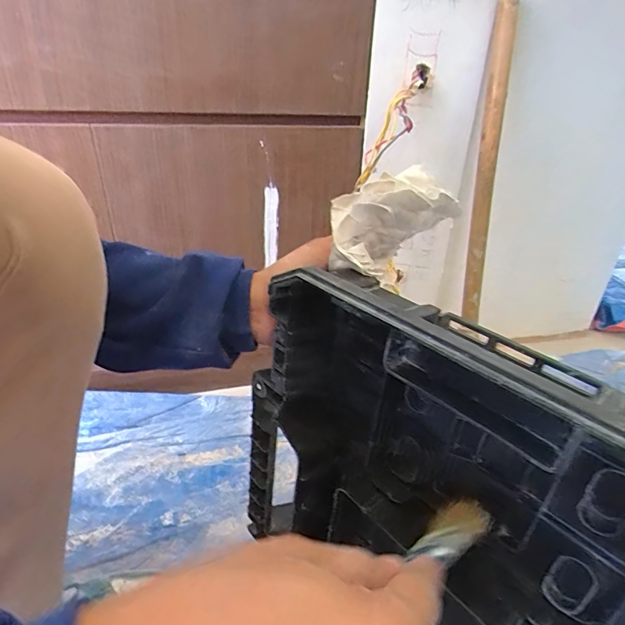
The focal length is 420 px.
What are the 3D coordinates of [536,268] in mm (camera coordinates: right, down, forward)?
(752, -148, 1402)

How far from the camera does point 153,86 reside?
0.560m

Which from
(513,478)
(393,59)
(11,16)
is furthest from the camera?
(393,59)

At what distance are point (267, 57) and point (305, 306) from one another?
0.408 m

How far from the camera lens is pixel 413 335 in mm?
220

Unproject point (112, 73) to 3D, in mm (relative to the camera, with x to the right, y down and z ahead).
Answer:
(-260, -311, 545)

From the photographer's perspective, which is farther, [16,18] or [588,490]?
[16,18]

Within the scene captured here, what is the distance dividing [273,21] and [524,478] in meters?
0.563

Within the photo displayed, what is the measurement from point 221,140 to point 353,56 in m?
0.234

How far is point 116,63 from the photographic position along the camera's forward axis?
0.540 metres

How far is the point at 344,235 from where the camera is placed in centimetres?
29.6

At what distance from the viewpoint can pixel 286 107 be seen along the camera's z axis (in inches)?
23.83

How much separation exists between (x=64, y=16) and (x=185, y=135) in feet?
0.600

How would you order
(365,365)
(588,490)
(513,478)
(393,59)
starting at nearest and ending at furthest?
(588,490)
(513,478)
(365,365)
(393,59)

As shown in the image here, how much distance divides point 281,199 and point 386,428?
0.472m

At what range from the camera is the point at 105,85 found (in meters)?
0.549

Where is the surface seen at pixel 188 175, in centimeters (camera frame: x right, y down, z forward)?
(-18.5, -20.4, 62.4)

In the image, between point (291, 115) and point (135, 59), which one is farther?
point (291, 115)

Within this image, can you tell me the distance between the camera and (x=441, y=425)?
0.936ft

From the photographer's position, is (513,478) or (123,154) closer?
(513,478)

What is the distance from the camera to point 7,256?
0.191m

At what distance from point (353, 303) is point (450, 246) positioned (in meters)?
0.648

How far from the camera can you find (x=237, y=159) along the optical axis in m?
0.631
